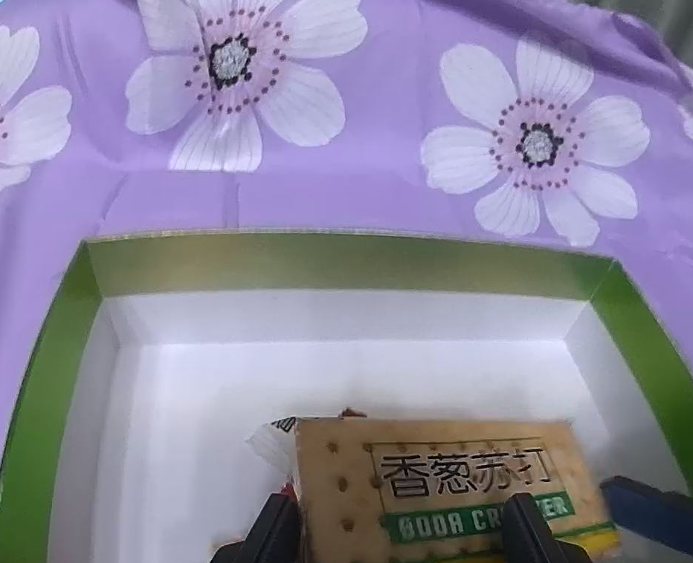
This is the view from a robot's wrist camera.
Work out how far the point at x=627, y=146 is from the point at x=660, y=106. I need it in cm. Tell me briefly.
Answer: 7.5 centimetres or so.
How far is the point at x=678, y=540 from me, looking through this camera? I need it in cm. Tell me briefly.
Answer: Estimated at 9.8 centimetres.
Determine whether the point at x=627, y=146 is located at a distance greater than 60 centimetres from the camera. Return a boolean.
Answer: false
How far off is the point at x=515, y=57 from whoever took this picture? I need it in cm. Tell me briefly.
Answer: I'd estimate 39.0 centimetres.
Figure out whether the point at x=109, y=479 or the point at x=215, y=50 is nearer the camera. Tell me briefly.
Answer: The point at x=109, y=479 is closest.
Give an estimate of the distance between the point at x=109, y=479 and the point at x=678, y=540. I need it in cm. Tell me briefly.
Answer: Around 22.1 centimetres.
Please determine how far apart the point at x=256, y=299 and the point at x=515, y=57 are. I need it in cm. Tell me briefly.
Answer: I get 35.4 centimetres.
